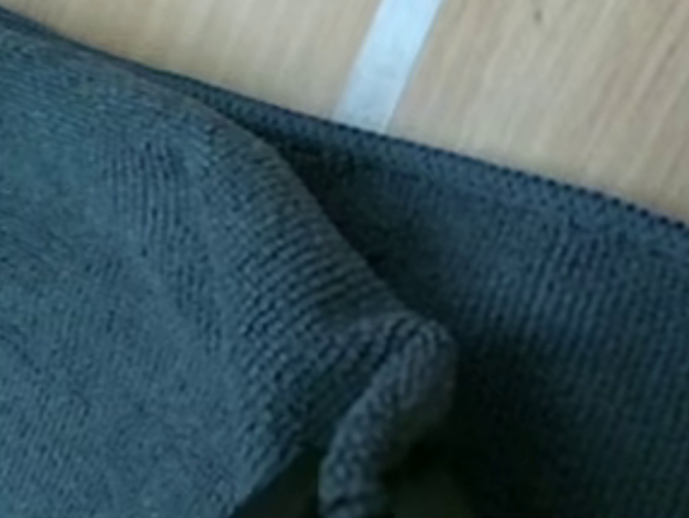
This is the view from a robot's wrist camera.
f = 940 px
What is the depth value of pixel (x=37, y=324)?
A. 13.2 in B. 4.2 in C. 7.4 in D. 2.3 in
C. 7.4 in
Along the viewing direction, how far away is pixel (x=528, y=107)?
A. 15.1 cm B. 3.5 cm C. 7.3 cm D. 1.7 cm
A. 15.1 cm
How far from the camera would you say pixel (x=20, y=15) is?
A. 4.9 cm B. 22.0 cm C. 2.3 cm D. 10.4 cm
B. 22.0 cm
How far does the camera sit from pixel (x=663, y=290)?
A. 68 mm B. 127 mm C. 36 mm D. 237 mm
B. 127 mm
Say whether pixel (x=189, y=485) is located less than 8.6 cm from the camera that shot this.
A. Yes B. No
B. No
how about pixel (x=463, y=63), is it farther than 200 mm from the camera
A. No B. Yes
A. No
